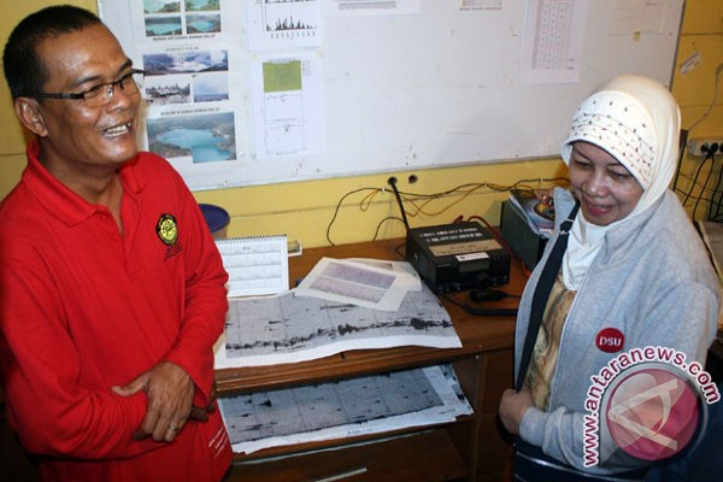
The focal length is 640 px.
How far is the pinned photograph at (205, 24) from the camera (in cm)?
177.5
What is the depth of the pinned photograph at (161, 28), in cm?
175.0
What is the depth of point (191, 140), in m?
1.888
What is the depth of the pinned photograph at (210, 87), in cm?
184.7
